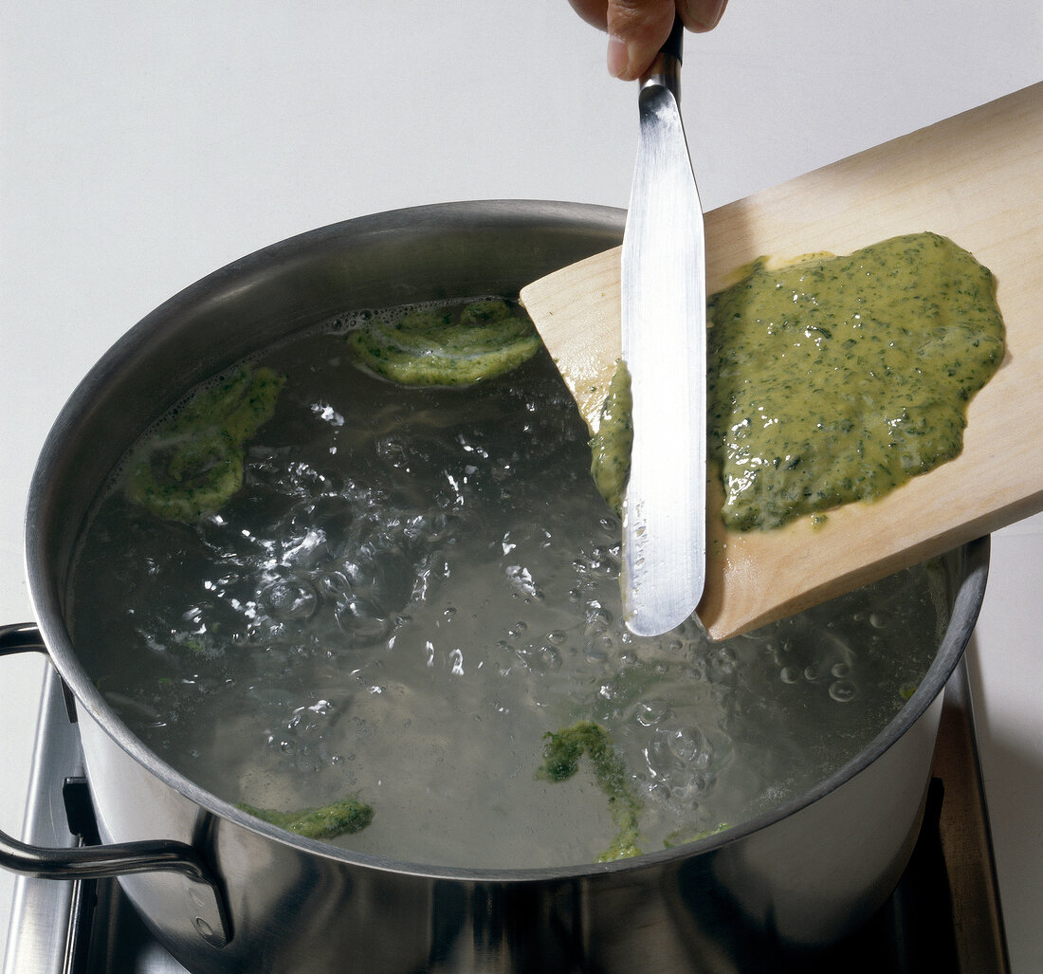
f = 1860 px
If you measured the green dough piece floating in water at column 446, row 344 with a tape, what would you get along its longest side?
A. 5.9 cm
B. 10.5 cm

A

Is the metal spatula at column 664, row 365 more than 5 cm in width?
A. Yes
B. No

B

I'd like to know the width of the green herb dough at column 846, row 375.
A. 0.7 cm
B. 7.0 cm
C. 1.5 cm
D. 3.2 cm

B

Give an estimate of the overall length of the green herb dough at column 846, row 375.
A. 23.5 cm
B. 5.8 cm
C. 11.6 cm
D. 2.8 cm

C

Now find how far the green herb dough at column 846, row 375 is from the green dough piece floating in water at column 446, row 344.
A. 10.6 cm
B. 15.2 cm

B

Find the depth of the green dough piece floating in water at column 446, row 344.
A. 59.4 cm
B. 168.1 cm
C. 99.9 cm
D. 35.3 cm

A

